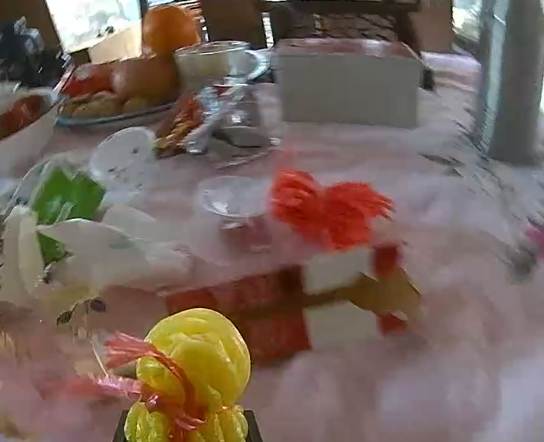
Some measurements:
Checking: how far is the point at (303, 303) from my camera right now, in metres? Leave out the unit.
0.178
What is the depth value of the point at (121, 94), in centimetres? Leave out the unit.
46.6
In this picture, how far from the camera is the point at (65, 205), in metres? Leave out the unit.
0.253
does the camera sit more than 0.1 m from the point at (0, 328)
yes
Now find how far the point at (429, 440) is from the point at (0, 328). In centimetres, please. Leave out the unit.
24.0
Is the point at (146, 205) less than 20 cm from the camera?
no
